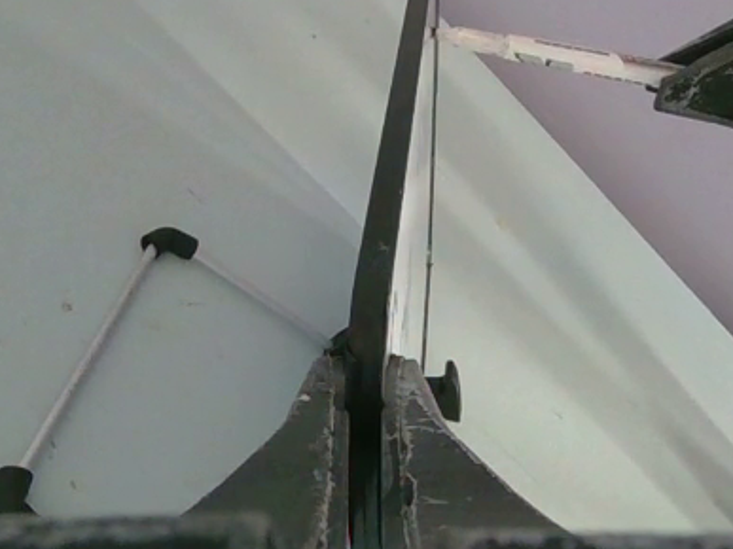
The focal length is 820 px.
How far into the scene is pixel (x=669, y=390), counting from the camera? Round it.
Roughly 64 centimetres.
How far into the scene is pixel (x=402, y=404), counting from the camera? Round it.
Roughly 11 centimetres.
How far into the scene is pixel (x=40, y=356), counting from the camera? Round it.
Roughly 29 centimetres.
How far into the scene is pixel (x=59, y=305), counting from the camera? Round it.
Roughly 31 centimetres.
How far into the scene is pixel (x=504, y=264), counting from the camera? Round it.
Roughly 57 centimetres.
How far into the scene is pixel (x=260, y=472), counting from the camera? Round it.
Roughly 9 centimetres.
